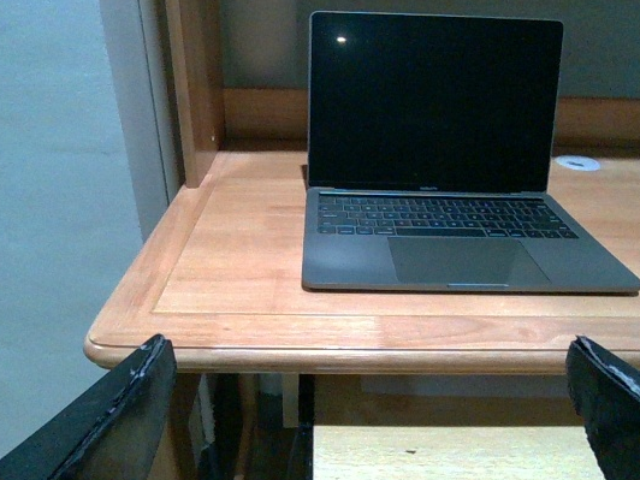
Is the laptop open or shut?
Open
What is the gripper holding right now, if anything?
Nothing
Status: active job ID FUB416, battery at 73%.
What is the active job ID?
FUB416
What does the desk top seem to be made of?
Wood
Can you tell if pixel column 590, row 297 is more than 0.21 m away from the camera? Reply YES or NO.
YES.
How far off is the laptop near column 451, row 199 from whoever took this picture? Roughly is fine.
0.55 m.
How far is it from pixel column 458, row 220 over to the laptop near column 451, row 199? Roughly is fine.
0.05 m.
